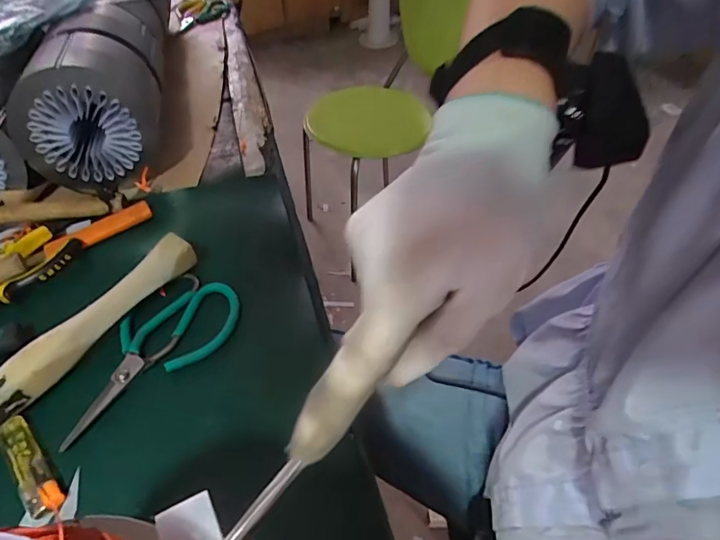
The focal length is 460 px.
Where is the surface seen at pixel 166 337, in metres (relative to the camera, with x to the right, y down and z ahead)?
(-0.177, 0.062, 0.409)

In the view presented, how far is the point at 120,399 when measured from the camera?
0.37 metres

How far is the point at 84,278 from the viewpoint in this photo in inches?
19.76

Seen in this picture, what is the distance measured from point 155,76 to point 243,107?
154 millimetres

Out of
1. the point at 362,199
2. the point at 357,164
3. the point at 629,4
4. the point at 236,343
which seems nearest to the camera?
the point at 629,4

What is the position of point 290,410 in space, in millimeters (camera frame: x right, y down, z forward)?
(-57, 113, 371)

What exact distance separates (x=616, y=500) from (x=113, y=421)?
0.34m

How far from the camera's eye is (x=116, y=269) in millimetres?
517

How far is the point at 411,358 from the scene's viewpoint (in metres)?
0.20

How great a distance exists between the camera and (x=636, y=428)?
0.23m

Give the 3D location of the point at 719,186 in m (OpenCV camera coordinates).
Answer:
(0.157, -0.037, 0.218)

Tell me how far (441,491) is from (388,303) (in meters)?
0.45

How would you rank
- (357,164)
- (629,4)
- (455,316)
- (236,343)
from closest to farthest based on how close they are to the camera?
1. (455,316)
2. (629,4)
3. (236,343)
4. (357,164)

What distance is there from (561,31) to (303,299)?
0.30m

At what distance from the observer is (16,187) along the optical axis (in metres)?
0.54

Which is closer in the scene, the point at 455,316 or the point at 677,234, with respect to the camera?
the point at 455,316

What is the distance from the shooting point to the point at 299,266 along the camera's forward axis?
1.606 ft

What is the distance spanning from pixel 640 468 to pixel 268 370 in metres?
0.27

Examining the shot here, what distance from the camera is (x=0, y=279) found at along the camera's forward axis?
433 mm

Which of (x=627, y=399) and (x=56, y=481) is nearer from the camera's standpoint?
(x=627, y=399)

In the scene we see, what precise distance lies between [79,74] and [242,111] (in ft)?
0.91

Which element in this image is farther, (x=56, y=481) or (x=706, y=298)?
(x=56, y=481)

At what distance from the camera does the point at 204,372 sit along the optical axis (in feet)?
1.26
